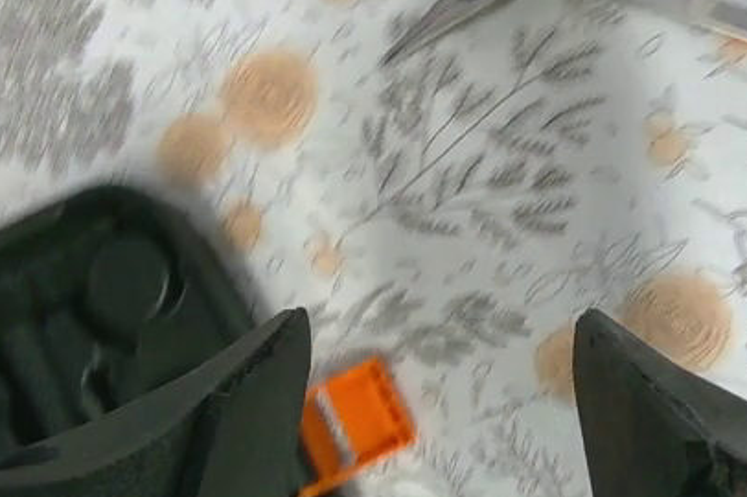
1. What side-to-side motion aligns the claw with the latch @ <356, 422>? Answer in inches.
My estimate is 1.3 inches to the left.
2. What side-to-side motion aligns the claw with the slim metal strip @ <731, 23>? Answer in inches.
My estimate is 4.1 inches to the right.
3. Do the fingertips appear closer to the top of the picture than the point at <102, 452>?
Yes.
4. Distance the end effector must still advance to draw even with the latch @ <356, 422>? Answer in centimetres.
Still 4.3 centimetres.
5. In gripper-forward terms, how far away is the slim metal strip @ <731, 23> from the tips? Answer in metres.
I'd say 0.147 metres.
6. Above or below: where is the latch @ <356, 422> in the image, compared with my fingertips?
In the image, the latch @ <356, 422> is below the fingertips.
